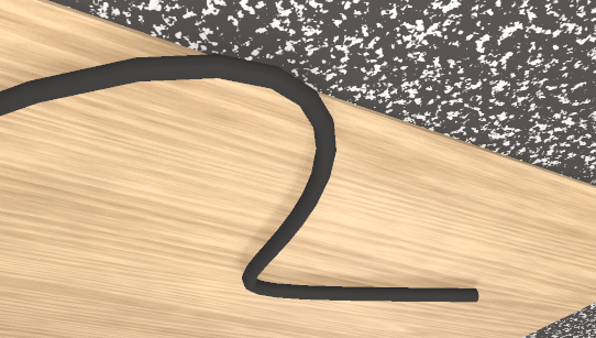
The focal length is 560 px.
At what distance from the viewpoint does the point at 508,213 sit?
0.705ft

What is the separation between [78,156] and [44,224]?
4.4 cm

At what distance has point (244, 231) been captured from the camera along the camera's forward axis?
0.213 m

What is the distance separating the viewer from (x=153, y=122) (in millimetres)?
163

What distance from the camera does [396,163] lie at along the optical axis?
0.186 m

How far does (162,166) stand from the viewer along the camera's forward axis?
0.179 m

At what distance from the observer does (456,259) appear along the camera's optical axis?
0.241 metres

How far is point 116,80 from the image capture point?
14.1cm

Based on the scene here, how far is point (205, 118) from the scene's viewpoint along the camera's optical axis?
16.3 centimetres

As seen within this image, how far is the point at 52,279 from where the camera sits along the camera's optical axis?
0.233m

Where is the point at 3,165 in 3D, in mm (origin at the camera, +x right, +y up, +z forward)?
(-94, 1, 173)

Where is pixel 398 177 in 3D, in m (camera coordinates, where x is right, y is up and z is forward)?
(0.034, -0.003, 0.192)

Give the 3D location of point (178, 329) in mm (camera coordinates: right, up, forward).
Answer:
(-61, -82, 283)
